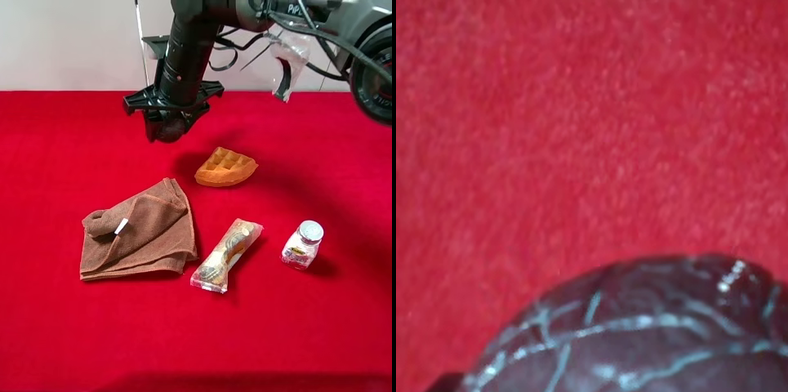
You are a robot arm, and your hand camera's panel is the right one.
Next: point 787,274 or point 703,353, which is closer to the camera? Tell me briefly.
Between point 703,353 and point 787,274, the nearer to the camera turns out to be point 703,353.
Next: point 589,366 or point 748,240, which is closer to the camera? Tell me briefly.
Between point 748,240 and point 589,366, the nearer to the camera turns out to be point 589,366.
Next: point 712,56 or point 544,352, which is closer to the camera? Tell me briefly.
Between point 544,352 and point 712,56, the nearer to the camera turns out to be point 544,352.
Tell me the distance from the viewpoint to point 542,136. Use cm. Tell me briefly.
From the viewpoint of this photo, point 542,136 is 16.2 cm away.
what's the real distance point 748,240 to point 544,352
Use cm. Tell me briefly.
The vector from point 748,240 to point 544,352 has a length of 8.9 cm.
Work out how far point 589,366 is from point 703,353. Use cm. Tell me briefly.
The 3D distance between point 589,366 and point 703,353 comes to 1.3 cm.
